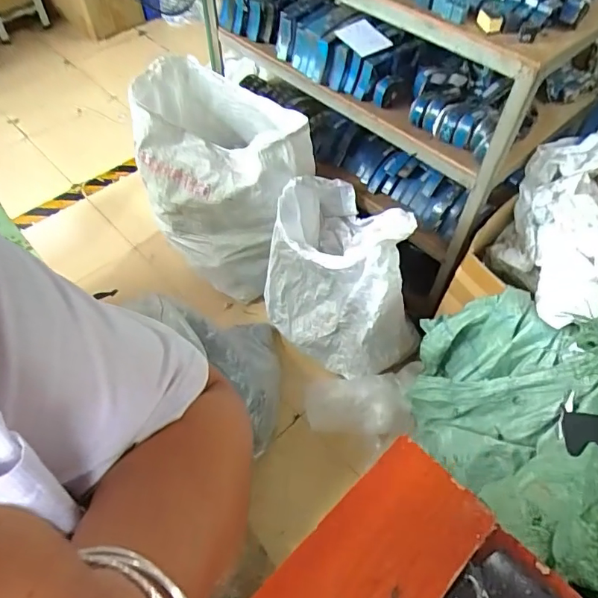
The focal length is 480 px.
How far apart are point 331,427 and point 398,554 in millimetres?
1063

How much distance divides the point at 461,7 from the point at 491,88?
1.096 feet

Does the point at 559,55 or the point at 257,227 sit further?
the point at 257,227

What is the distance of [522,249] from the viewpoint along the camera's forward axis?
1344 mm

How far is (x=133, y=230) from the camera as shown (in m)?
1.97

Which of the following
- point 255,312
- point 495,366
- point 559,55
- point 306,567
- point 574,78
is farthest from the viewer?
point 255,312

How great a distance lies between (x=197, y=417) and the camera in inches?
10.60

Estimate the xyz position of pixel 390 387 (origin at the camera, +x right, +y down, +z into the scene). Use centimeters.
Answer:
(27.4, 26.5, 144.1)

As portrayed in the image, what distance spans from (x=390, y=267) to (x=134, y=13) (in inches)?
75.19

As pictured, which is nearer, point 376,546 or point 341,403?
point 376,546

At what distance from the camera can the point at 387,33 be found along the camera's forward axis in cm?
114.8

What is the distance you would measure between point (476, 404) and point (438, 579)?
818mm

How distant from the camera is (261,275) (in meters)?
1.70

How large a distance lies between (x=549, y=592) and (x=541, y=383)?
2.341 ft

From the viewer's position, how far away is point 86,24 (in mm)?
2106

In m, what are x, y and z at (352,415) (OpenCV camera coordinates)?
(0.160, 0.350, 1.442)

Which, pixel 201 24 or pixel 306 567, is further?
pixel 201 24

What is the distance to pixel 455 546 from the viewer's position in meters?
0.42

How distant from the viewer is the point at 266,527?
1408 millimetres

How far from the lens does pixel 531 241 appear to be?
1.30 metres

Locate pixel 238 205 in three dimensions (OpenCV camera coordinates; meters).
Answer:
(-0.186, -0.286, 1.467)

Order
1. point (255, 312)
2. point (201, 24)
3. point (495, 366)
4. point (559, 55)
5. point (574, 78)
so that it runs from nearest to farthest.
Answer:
point (559, 55) < point (495, 366) < point (574, 78) < point (255, 312) < point (201, 24)

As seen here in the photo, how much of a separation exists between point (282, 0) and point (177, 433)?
1355 mm
